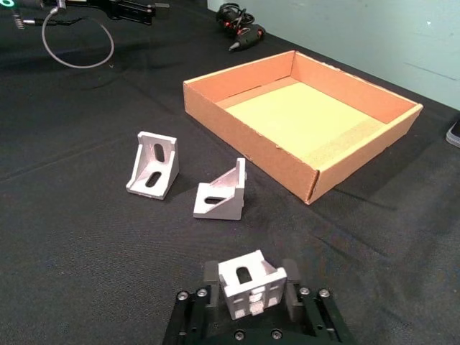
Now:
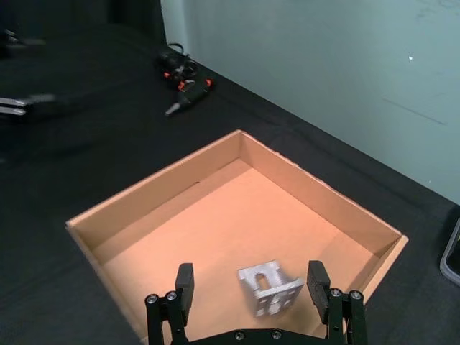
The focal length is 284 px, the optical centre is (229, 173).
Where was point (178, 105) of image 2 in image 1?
[238, 43]
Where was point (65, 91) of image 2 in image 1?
[145, 34]
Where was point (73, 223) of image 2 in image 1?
[187, 82]
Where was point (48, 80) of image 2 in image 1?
[130, 27]
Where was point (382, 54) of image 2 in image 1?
[404, 21]
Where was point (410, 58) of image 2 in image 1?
[428, 23]
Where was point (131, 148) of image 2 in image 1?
[205, 67]
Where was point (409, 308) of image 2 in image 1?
[421, 155]
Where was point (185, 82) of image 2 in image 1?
[242, 29]
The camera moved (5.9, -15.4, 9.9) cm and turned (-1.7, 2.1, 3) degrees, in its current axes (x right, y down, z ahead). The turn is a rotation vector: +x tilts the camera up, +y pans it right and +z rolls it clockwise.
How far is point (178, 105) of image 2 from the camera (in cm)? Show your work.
Same point in image 1: (238, 43)
Lens distortion: small
With the camera's turn undone = (238, 43) rotated by (1.7, -2.1, -3) degrees = (221, 33)
Shift in y = 33 - 105 = -72 px
Pixels from centre = 33 - 173 = -140 px
Depth = (focal length * move down - pixels from centre * move ahead) / shift = (284 * (-15.4) - (-140) * 9.9) / (-72) = (-4373.6 - (-1386)) / (-72) = -2987.6 / (-72) = 41.5 cm
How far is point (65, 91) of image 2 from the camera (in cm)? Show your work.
Same point in image 1: (145, 34)
Lens distortion: small
With the camera's turn undone = (145, 34) rotated by (1.7, -2.1, -3) degrees = (125, 27)
Shift in y = 27 - 91 = -64 px
Pixels from centre = 27 - 173 = -146 px
Depth = (focal length * move down - pixels from centre * move ahead) / shift = (284 * (-15.4) - (-146) * 9.9) / (-64) = (-4373.6 - (-1445.4)) / (-64) = -2928.2 / (-64) = 45.8 cm
